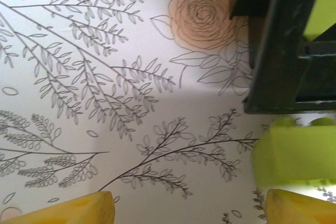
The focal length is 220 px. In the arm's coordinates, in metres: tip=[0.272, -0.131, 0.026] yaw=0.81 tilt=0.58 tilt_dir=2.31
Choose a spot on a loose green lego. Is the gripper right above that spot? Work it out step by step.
Loose green lego: at (310, 155)
Going straight down, the gripper lands at: (188, 193)
Offset right in the image ≈ 0.044 m
Offset up in the image ≈ 0.018 m
Image right, in the arm's axes = (cos(yaw), sin(yaw)) = (cos(0.81), sin(0.81)) = (0.689, 0.724)
Image up, in the arm's axes = (-sin(yaw), cos(yaw)) = (-0.724, 0.689)
Move = offset right × image right + offset up × image up = 0.044 × (0.689, 0.724) + 0.018 × (-0.724, 0.689) = (0.017, 0.044) m
Target = tip + move = (0.272, -0.131) + (0.017, 0.044) = (0.289, -0.087) m
Distance to move = √(0.017² + 0.044²) = 0.047 m
Lined up (within 0.02 m)? 0.047 ≥ 0.02, so no
